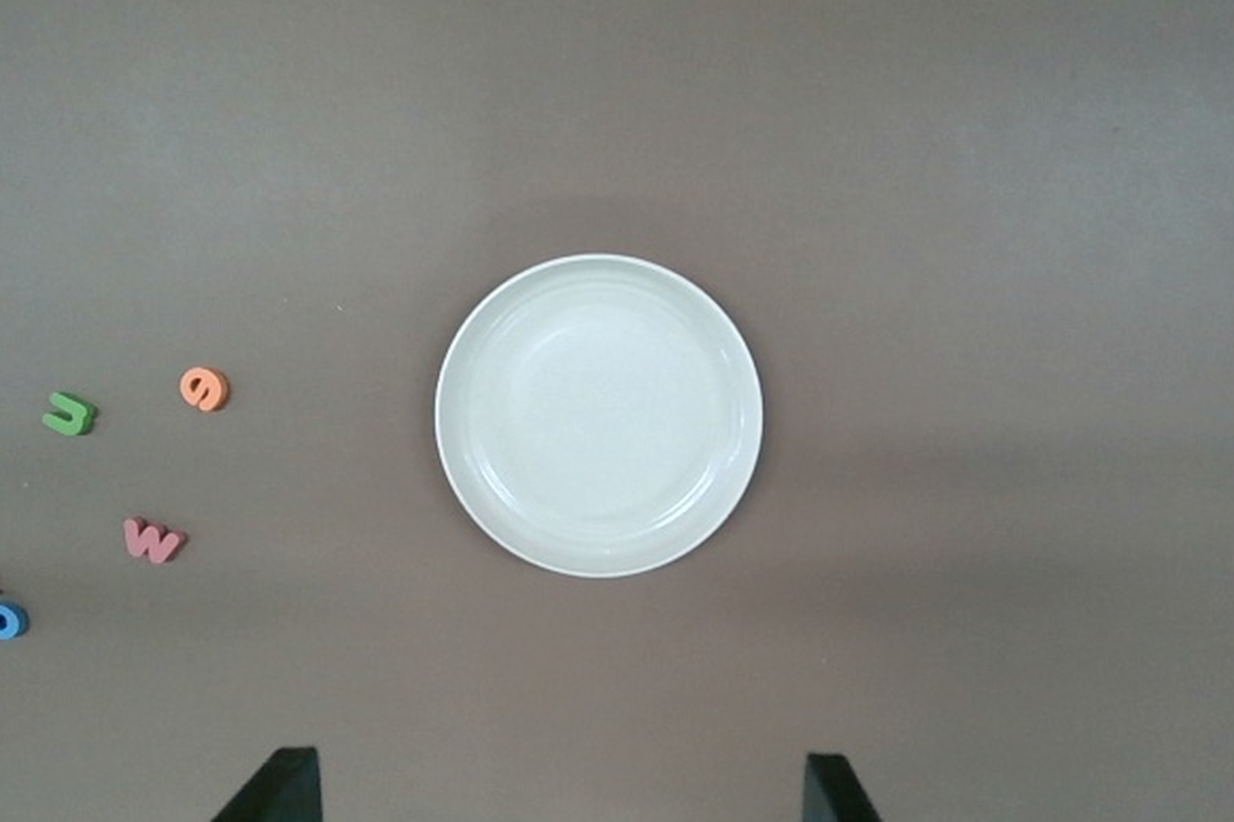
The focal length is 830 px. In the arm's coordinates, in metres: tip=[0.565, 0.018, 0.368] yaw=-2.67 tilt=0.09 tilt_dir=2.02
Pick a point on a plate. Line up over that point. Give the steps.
Plate: pixel (597, 404)
Where the gripper would land: (601, 451)
Offset right in the picture ~ -0.002 m
Offset up in the picture ~ 0.029 m
Picture right, in the arm's axes = (cos(yaw), sin(yaw)) = (cos(-2.67), sin(-2.67)) = (-0.891, -0.454)
Picture up, in the arm's axes = (-sin(yaw), cos(yaw)) = (0.454, -0.891)
Move = offset right * picture right + offset up * picture up = -0.002 * (-0.891, -0.454) + 0.029 * (0.454, -0.891) = (0.015, -0.025) m
Target = tip + move = (0.565, 0.018) + (0.015, -0.025) = (0.580, -0.007) m
Length of the move = sqrt(0.015**2 + (-0.025)**2) = 0.029 m
Lined up already (within 0.02 m)? 0.029 >= 0.02, so no
